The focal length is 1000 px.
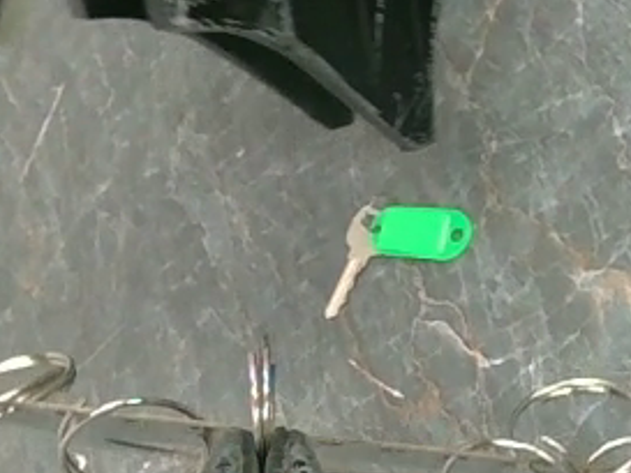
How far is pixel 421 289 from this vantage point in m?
0.42

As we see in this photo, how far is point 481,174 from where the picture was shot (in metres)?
0.42

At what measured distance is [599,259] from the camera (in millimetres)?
374

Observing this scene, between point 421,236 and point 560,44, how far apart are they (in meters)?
0.10

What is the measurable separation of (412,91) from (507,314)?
3.73 inches

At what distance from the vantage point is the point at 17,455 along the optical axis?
21.91 inches

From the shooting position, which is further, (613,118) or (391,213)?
(391,213)

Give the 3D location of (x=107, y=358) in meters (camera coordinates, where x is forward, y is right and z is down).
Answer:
(0.534, -0.113, 0.067)

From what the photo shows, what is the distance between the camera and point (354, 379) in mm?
426

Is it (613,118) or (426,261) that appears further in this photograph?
(426,261)

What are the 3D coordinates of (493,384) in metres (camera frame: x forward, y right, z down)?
(0.384, 0.068, 0.058)

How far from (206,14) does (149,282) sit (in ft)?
0.81

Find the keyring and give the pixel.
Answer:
(262,388)

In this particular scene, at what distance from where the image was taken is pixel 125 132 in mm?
588

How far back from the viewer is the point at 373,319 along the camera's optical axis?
431mm

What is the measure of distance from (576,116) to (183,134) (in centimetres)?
23.2

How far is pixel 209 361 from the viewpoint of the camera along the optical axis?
0.48 meters

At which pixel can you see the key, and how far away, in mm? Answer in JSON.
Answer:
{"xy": [414, 236], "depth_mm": 426}

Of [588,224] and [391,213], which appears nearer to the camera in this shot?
[588,224]
